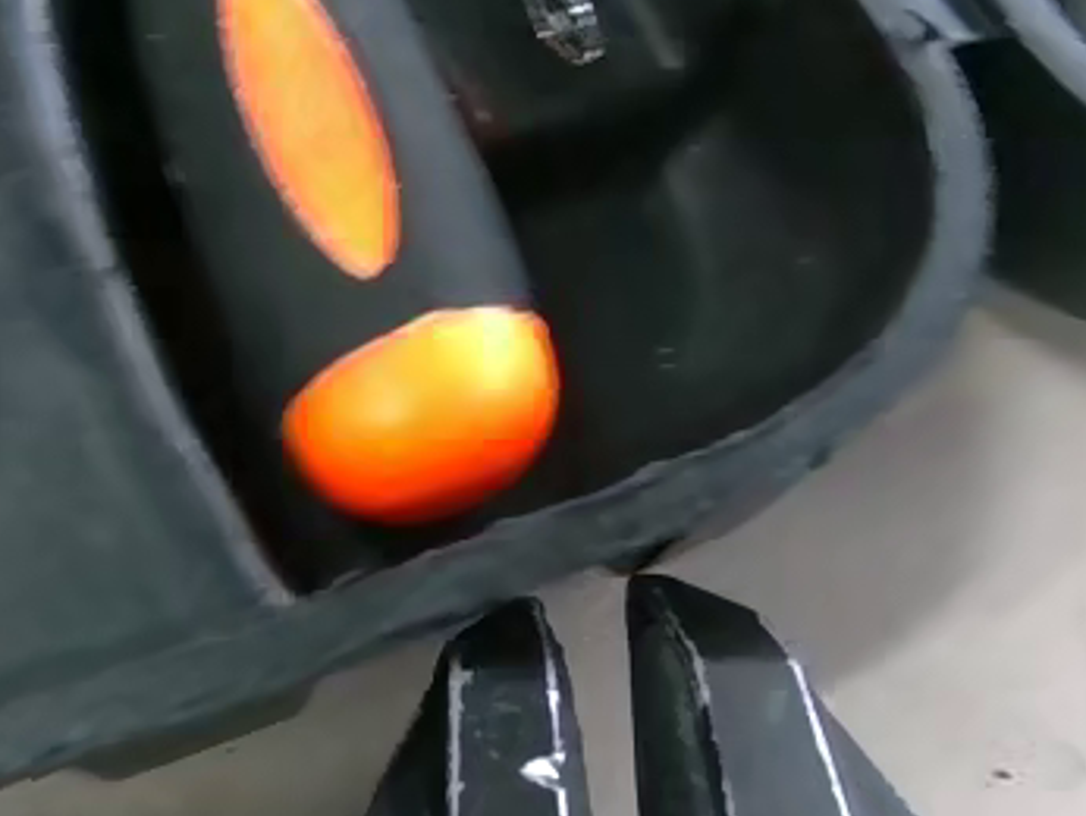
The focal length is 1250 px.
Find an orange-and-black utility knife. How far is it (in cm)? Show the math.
Position in the image: (340, 205)
Opposite edges: (164, 158), (428, 58)
Size in the image = √((428 − 164)² + (158 − 58)²) = 282 px
Physical size ≈ 2.3 cm
Distance from the camera = focal length × physical size / size in the image = 1250 × 2.3 / 282 = 10.2 cm
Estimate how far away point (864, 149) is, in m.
0.10
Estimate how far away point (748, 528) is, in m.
0.11
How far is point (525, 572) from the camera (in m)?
0.08
